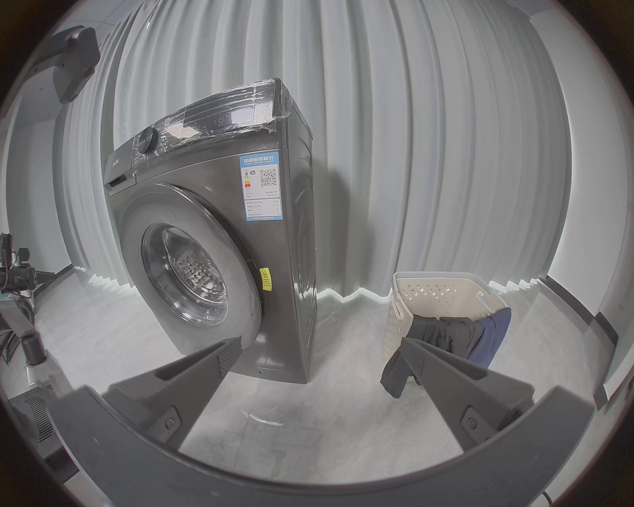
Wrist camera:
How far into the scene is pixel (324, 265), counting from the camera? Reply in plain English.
From where the picture was taken, pixel (324, 265) is about 91.9cm away.
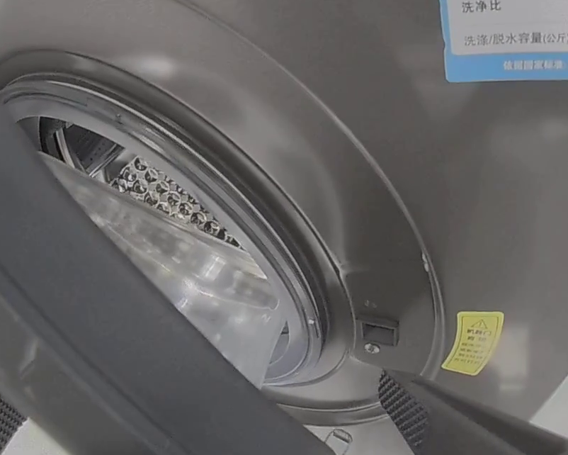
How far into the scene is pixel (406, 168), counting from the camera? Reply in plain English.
From where the picture was taken, pixel (406, 168) is about 11.0cm away.
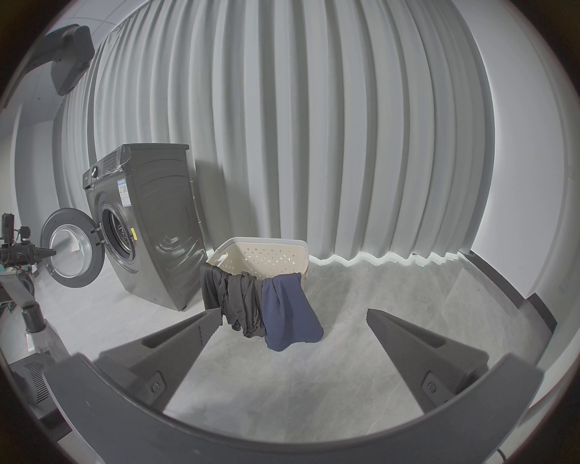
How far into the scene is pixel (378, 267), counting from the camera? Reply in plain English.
From where the picture was taken, pixel (378, 267) is about 101.9cm away.
